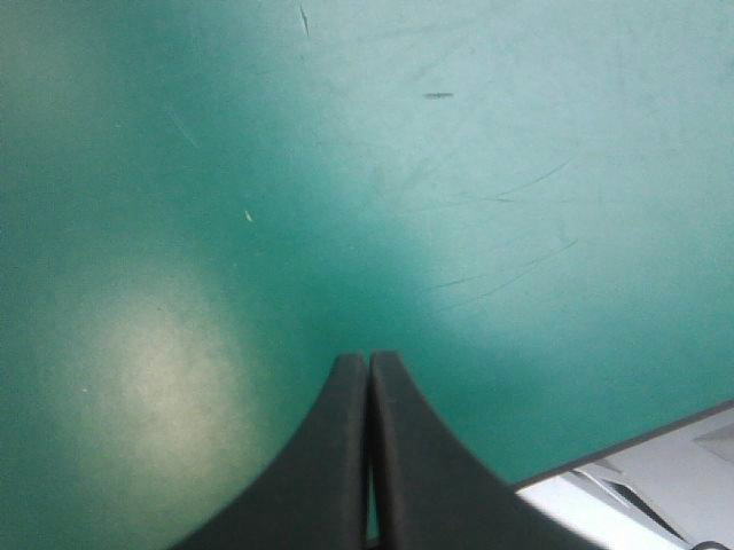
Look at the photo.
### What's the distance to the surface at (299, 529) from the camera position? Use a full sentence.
The camera sees the surface at (299, 529) at a depth of 62 millimeters.

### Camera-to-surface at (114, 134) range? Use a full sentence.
From the viewpoint of this photo, the surface at (114, 134) is 195 millimeters away.

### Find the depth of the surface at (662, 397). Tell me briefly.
The surface at (662, 397) is at a depth of 190 millimeters.

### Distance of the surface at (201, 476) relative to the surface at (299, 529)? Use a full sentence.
The straight-line distance between the surface at (299, 529) and the surface at (201, 476) is 150 millimeters.

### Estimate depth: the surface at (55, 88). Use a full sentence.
The estimated depth of the surface at (55, 88) from the camera is 195 millimeters.

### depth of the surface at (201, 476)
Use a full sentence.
Measured from the camera, the surface at (201, 476) is 195 millimeters away.

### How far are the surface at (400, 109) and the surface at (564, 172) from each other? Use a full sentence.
Measured in 3D, the distance from the surface at (400, 109) to the surface at (564, 172) is 59 millimeters.

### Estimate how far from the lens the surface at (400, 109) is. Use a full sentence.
The distance between the lens and the surface at (400, 109) is 192 millimeters.

